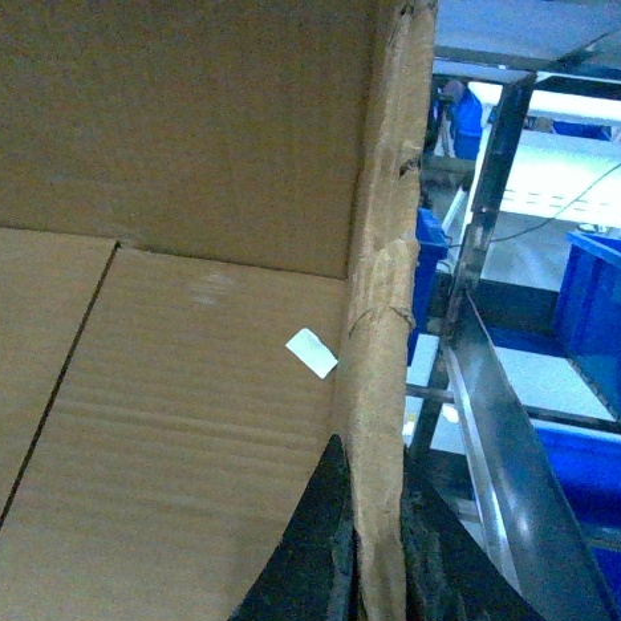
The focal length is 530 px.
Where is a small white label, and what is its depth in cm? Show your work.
Location: (312, 353)
Opposite edges: (295, 335), (330, 371)
Span in the image = √((330 - 295)² + (371 - 335)²) = 50 px
Real span ≈ 2.9 cm
Depth = focal length × real span / span in the image = 530 × 2.9 / 50 = 30.7 cm
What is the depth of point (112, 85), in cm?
22.7
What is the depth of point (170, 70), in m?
0.217
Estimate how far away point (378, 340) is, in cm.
8.9
